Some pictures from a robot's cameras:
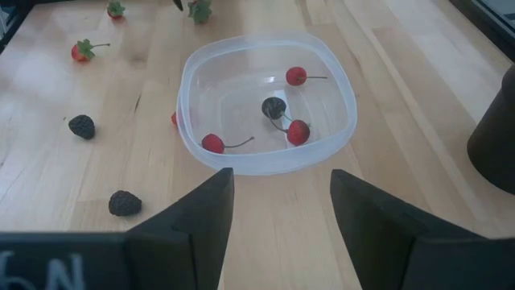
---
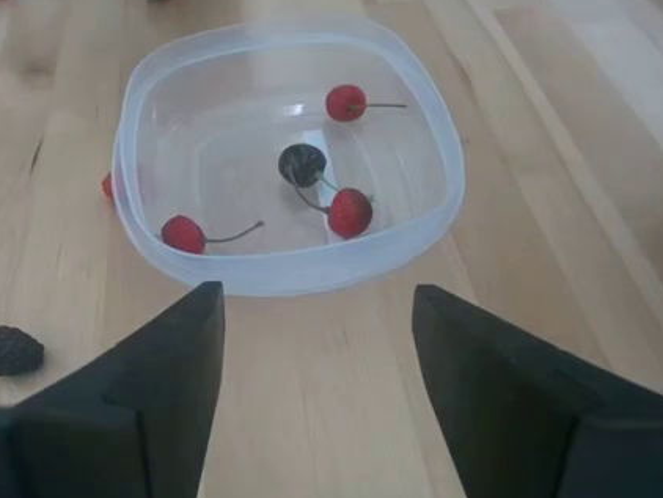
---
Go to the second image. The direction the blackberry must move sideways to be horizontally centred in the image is right.
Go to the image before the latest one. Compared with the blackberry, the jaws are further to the right in the image.
